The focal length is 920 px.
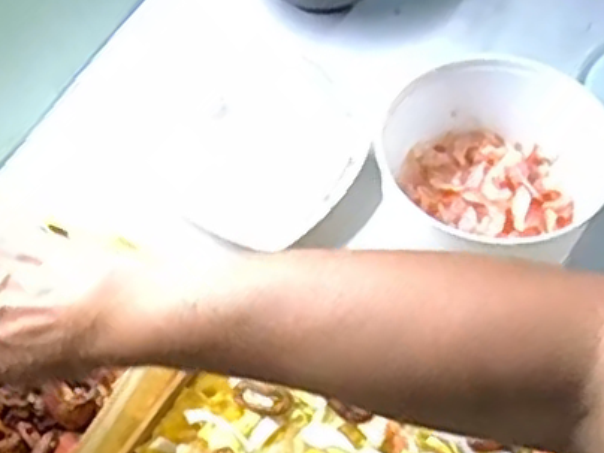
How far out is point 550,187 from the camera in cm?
71.2

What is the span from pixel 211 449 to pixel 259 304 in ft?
0.729

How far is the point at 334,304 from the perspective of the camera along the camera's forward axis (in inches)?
14.61

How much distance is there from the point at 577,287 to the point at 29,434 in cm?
39.8

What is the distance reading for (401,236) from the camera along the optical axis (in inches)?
24.58

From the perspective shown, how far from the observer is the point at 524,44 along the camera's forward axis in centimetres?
83.0

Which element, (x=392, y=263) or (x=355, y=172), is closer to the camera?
(x=392, y=263)

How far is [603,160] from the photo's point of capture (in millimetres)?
639

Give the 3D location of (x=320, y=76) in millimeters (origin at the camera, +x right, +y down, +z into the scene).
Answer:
(16, -127, 783)

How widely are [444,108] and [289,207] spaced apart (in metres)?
0.146

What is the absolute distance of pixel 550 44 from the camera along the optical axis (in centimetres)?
83.0

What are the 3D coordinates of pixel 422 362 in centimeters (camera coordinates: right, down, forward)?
(4.6, 5.2, 35.1)

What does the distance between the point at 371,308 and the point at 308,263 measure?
42 mm

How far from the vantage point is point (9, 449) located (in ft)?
1.940

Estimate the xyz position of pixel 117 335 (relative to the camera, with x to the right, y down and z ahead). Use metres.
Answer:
(-0.084, 0.049, 0.411)

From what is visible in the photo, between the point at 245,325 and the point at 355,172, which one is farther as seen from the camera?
the point at 355,172

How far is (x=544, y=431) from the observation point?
1.147 ft

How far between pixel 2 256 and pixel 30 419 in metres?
0.200

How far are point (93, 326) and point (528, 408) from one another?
195mm

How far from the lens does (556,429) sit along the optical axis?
0.346m
